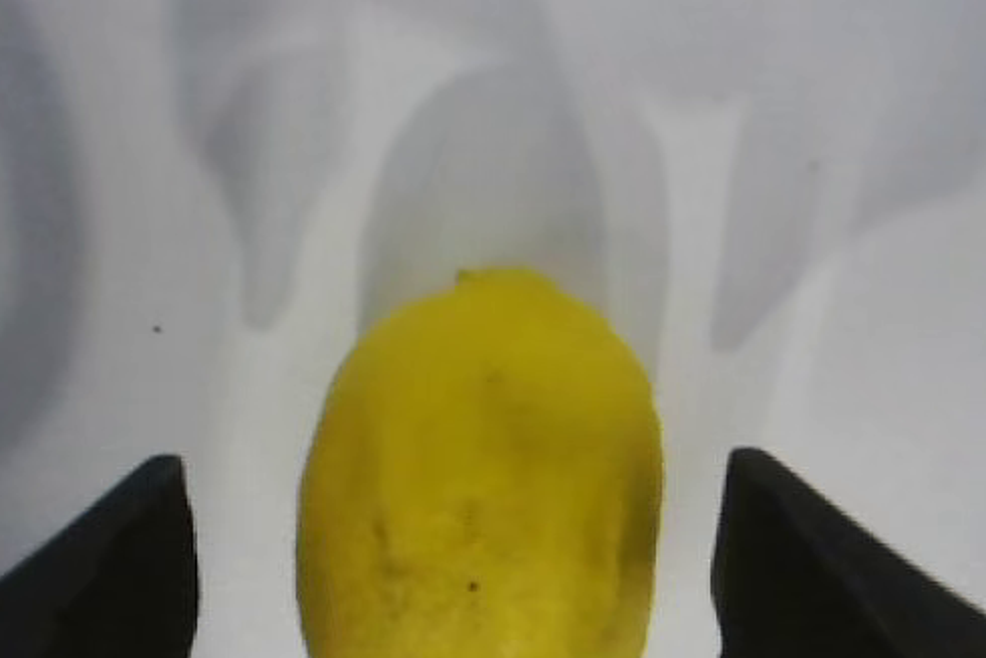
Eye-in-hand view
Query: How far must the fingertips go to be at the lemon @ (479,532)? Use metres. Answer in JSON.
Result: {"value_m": 0.014}
